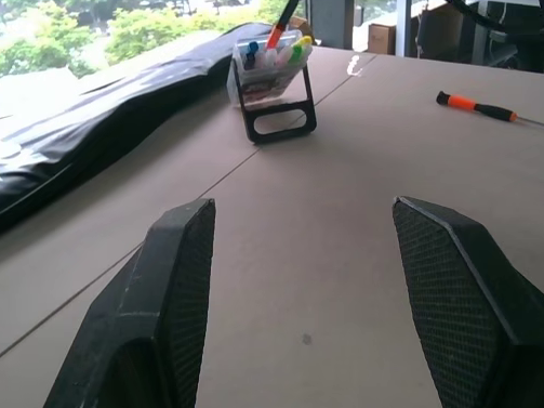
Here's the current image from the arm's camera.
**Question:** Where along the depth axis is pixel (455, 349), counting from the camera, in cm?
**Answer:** 7.2 cm.

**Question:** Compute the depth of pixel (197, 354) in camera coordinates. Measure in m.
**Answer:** 0.077 m.

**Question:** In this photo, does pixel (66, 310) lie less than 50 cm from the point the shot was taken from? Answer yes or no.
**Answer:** Yes.

